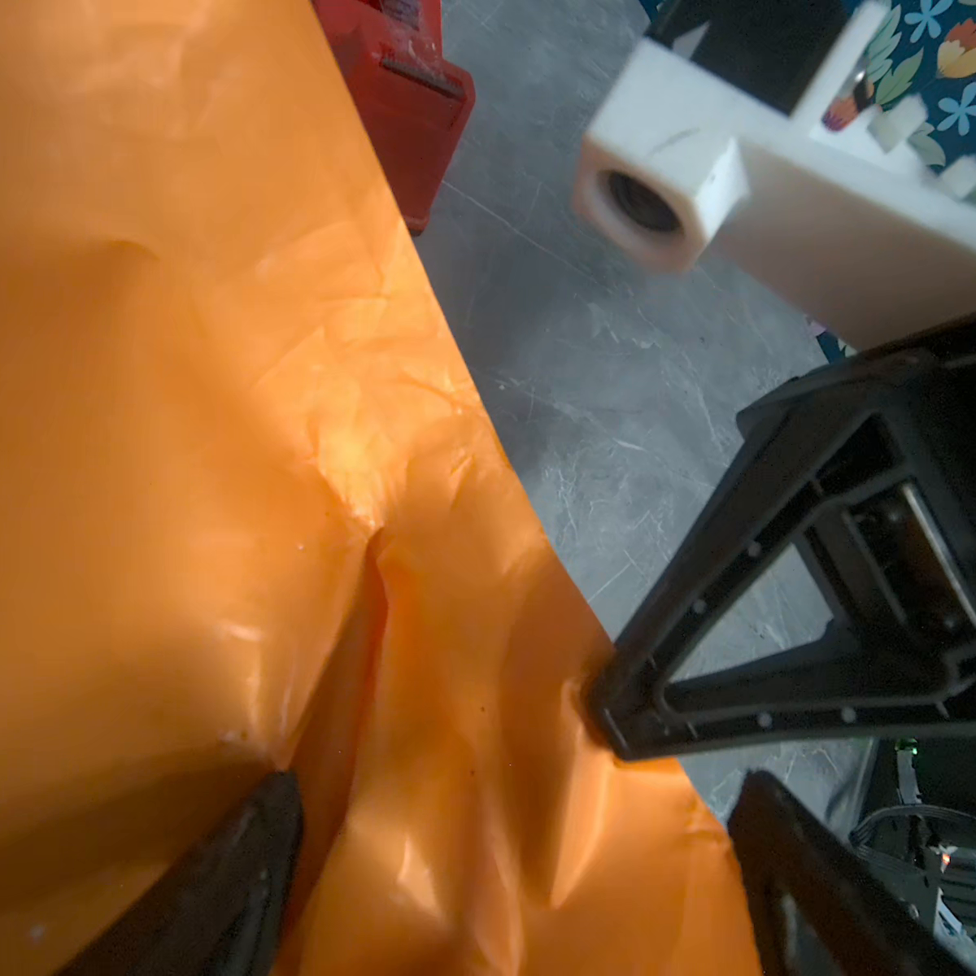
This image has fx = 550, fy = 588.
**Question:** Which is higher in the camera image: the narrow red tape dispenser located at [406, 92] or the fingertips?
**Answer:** In the camera image, the narrow red tape dispenser located at [406, 92] appears higher than the fingertips.

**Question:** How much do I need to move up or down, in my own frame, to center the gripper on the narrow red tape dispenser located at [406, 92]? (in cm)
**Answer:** To bring the jaws onto the narrow red tape dispenser located at [406, 92] vertically in the wrist view, the gripper should travel 12.0 centimetres up.

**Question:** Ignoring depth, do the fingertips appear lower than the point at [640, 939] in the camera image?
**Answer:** No.

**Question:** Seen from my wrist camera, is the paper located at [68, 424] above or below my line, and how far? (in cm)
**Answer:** In tool coordinates, the vertical delta from the gripper's pointing axis to the paper located at [68, 424] is 6.2 centimetres up.

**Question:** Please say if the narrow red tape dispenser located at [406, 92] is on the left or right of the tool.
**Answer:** Measured against the claw, the narrow red tape dispenser located at [406, 92] lies left.

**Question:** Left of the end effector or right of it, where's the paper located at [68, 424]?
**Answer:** The paper located at [68, 424] lies to the gripper's left.

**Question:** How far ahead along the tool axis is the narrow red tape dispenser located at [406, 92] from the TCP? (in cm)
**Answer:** Looking down the gripper's axis, the fingertips are behind the narrow red tape dispenser located at [406, 92] by 16.6 centimetres.

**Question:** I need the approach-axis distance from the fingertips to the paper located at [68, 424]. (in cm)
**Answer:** Measured along the approach axis, the fingertips are short of the paper located at [68, 424] by 1.0 centimetres.

